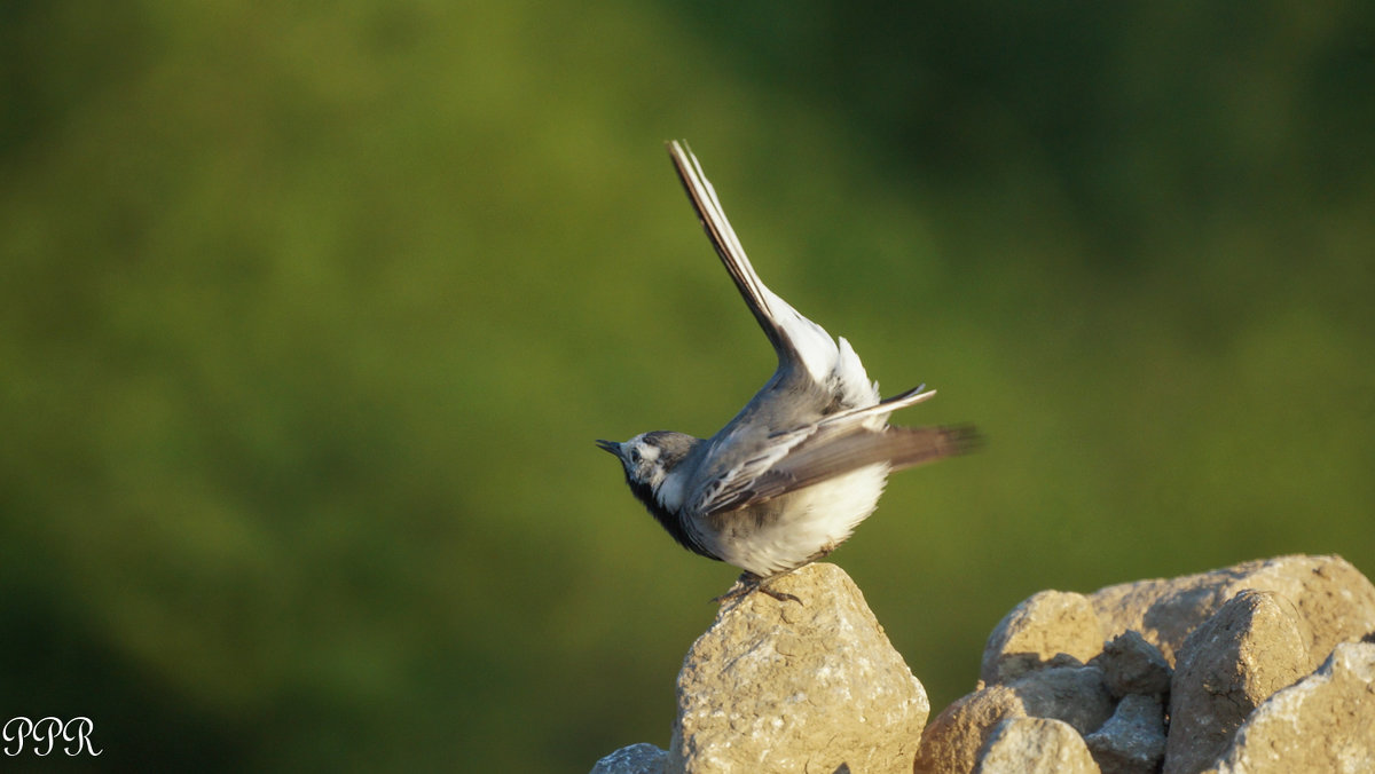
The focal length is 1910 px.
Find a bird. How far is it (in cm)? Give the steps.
Location: (778, 437)
Edges: (680, 141), (791, 598)
Apparent size = √((791 - 680)² + (598 - 141)²) = 470 px
True size ≈ 16.7 cm
Distance from the camera = focal length × true size / apparent size = 1910 × 16.7 / 470 = 67.9 cm
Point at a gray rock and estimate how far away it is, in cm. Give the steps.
Location: (1040, 636)
Edges: (981, 664), (1095, 614)
Apparent size = √((1095 - 981)² + (664 - 614)²) = 124 px
True size ≈ 4.7 cm
Distance from the camera = focal length × true size / apparent size = 1910 × 4.7 / 124 = 72.4 cm
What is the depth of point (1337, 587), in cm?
72.9
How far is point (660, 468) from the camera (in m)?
0.727
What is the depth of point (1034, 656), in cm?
71.0
